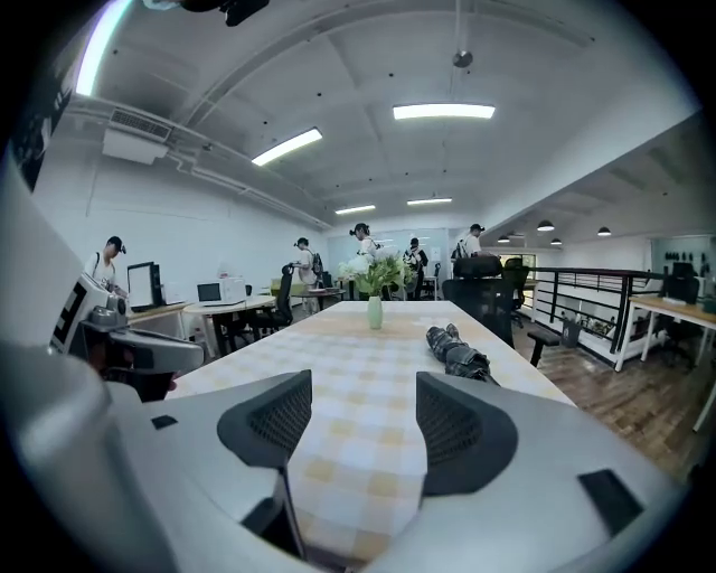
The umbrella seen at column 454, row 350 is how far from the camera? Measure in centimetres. 31.2 cm
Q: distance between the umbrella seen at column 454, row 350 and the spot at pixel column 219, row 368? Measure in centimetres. 58.6 cm
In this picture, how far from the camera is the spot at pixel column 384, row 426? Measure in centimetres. 22.1 cm
